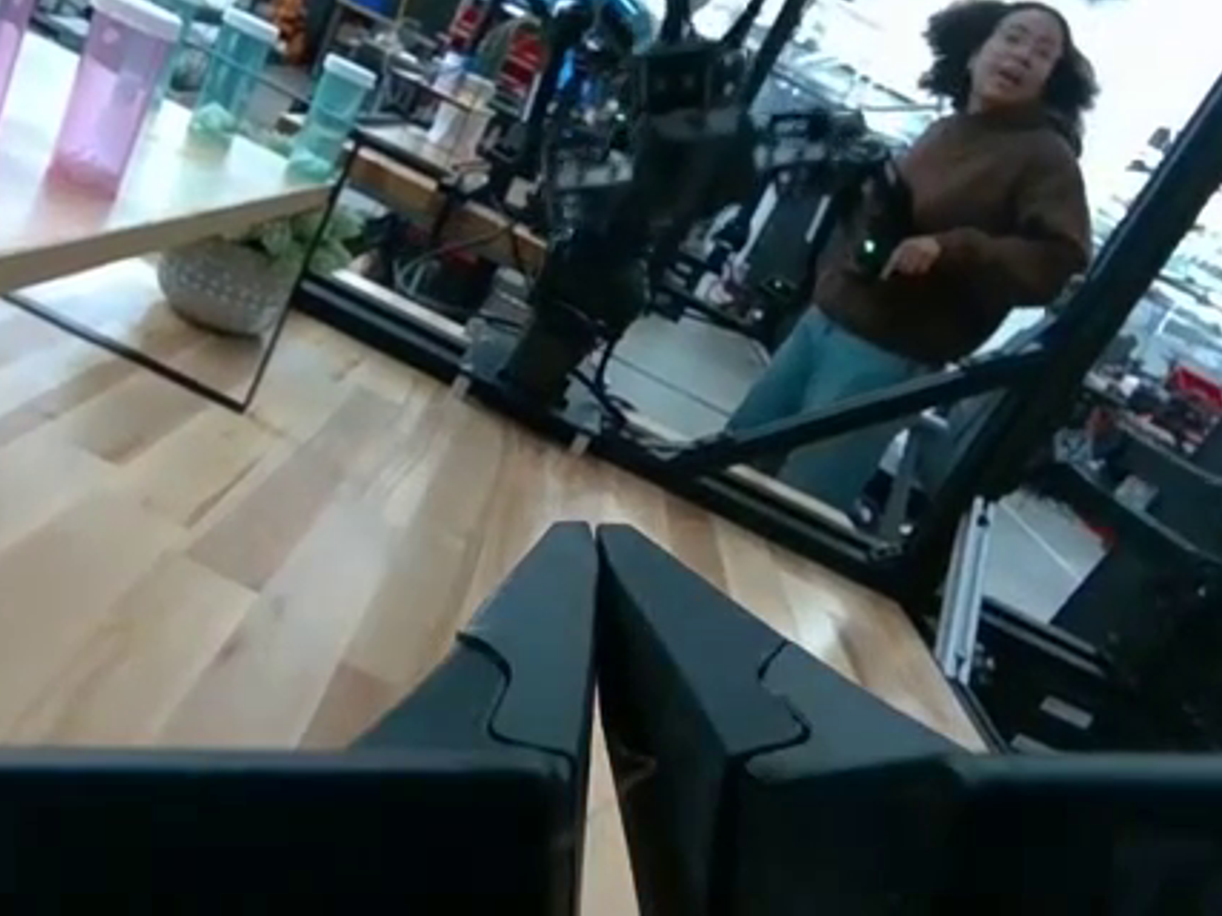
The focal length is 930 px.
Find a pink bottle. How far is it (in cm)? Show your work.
Location: (133, 32)
Opposite edges: (79, 181), (139, 1)
Size in pixels = sqrt((139 - 79)^2 + (181 - 1)^2) = 190 px
Actual size ≈ 5.8 cm
Distance from the camera = focal length * actual size / size in pixels = 930 * 5.8 / 190 = 28.4 cm
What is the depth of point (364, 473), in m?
0.546
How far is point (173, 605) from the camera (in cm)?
36.6
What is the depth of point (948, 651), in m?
0.696
